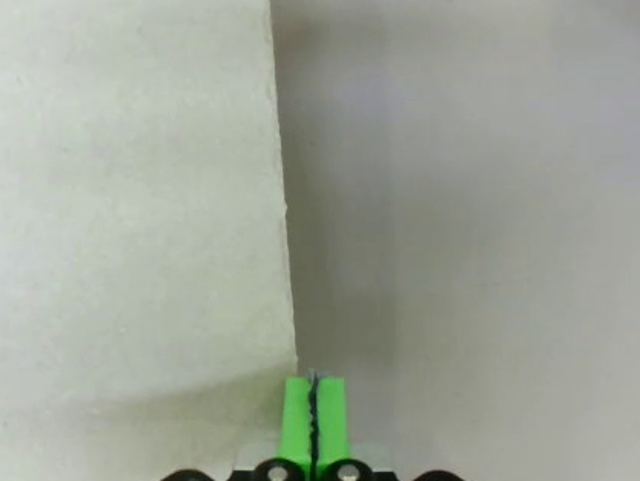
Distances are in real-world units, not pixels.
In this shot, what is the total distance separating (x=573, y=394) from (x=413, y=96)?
0.133 m

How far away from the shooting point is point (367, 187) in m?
0.189

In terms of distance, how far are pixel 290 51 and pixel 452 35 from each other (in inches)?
2.13

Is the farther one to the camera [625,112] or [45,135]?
[625,112]

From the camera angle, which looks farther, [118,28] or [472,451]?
[472,451]

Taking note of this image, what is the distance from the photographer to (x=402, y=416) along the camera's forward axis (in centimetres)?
21.1

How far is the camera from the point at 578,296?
0.194 meters

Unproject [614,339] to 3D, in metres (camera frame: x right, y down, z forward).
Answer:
(0.118, 0.038, 0.197)

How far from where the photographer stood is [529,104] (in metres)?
0.177

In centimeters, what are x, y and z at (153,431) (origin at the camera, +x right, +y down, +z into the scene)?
(-4.5, 5.2, 14.1)

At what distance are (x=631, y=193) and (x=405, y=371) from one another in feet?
0.357

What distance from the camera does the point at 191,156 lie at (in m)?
0.124

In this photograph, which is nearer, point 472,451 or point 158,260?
point 158,260

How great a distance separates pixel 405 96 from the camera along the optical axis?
18.0cm

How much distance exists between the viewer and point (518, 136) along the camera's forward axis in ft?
0.592

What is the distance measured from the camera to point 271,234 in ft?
0.432

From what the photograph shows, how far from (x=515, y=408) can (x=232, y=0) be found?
180mm

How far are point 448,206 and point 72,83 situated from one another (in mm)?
127

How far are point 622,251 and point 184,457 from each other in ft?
0.551

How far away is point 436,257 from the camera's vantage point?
0.194 m

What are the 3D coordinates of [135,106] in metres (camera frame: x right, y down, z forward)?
(-0.041, -0.031, 0.119)
